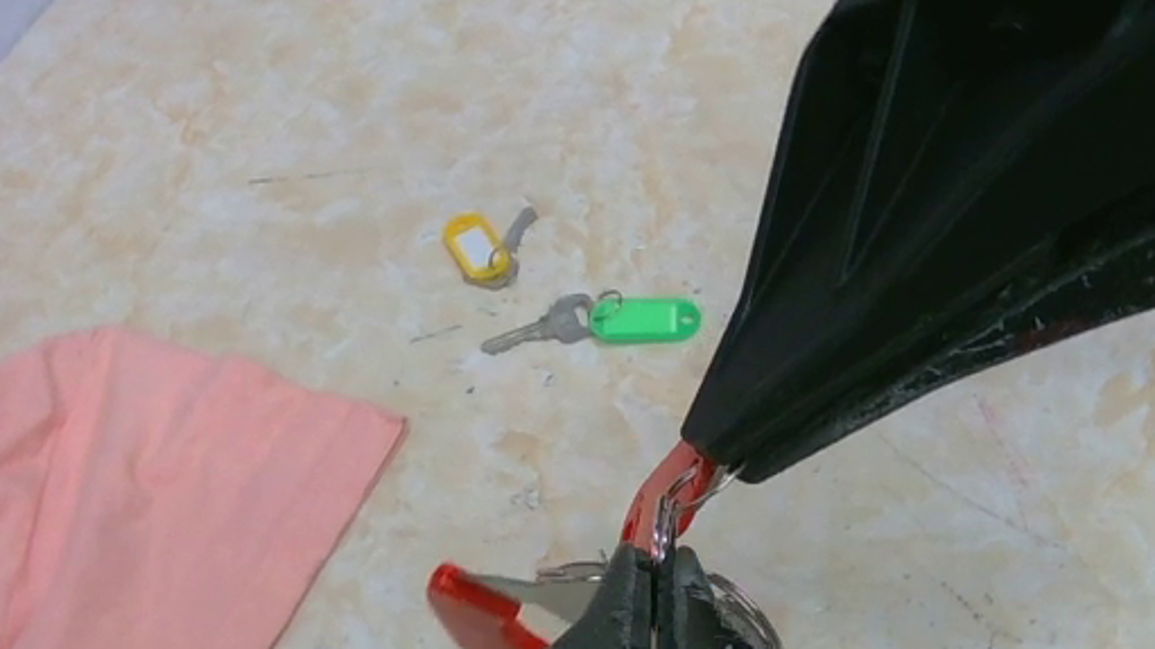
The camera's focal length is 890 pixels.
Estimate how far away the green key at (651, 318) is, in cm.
38.8
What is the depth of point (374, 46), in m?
0.527
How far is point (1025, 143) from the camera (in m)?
0.108
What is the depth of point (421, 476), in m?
0.359
